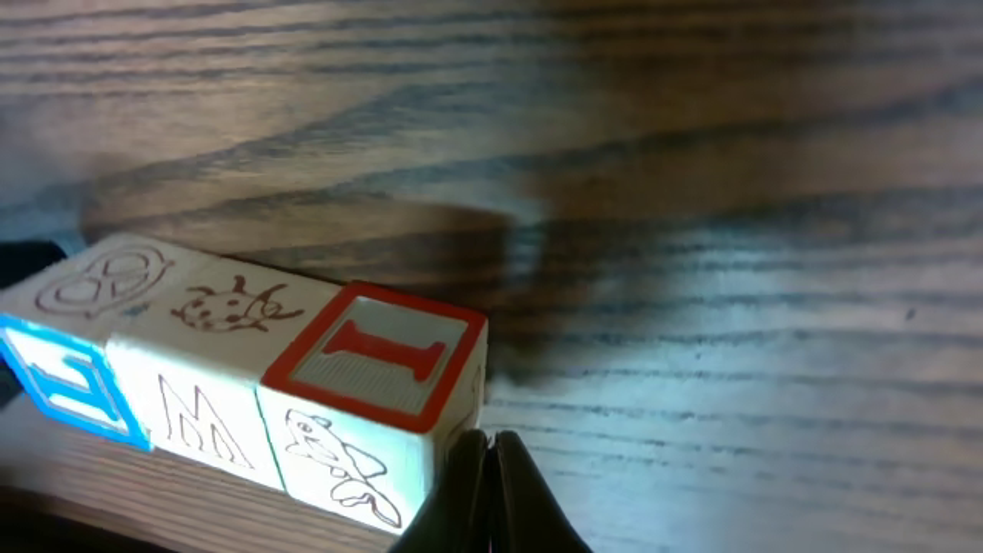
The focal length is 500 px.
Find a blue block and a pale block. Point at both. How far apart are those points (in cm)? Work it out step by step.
Blue block: at (72, 358), depth ~ 8.9 cm
Pale block: at (370, 389), depth ~ 7.8 cm
Difference across the image ~ 5.7 cm
Depth difference = 8.9 - 7.8 = 1.1 cm
Total distance = sqrt(difference across the image**2 + depth difference**2) = sqrt(5.7**2 + 1.1**2) = 5.8 cm
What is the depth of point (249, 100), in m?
0.084
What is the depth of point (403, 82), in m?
0.075
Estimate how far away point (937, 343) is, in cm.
7.4
